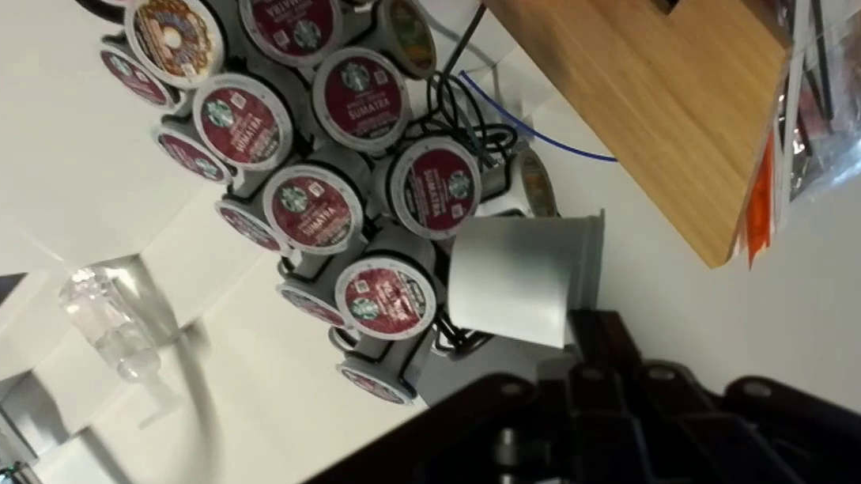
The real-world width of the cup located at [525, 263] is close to five centimetres.
